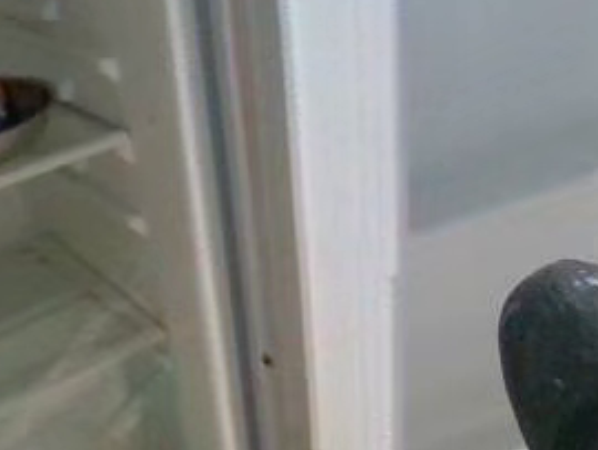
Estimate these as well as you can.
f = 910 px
Question: What's nearer the camera in this picture, the spot at pixel column 231, row 209 or the spot at pixel column 102, row 422?
Options: the spot at pixel column 231, row 209 | the spot at pixel column 102, row 422
Answer: the spot at pixel column 231, row 209

Question: Camera distance of the spot at pixel column 49, row 415?
Options: 6.7 inches | 28.9 inches | 59.9 inches | 13.9 inches
Answer: 28.9 inches

Question: i need the depth for the spot at pixel column 297, row 428
Options: 28.1 inches | 54.8 inches
Answer: 28.1 inches

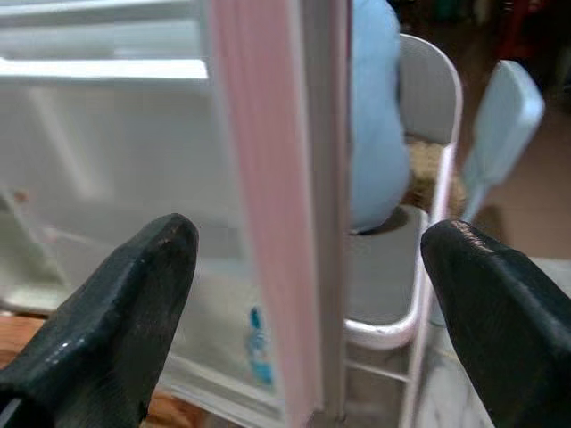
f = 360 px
Question: What's nearer the camera in this picture, the spot at pixel column 235, row 357 or the spot at pixel column 398, row 160?
Options: the spot at pixel column 235, row 357 | the spot at pixel column 398, row 160
Answer: the spot at pixel column 235, row 357

Question: Camera distance of the spot at pixel column 248, row 102?
Options: 3.1 inches | 4.5 inches | 9.4 inches | 6.5 inches
Answer: 9.4 inches

Question: i need the depth for the spot at pixel column 518, row 304
Options: 1.5 inches | 0.9 inches | 2.5 inches
Answer: 2.5 inches

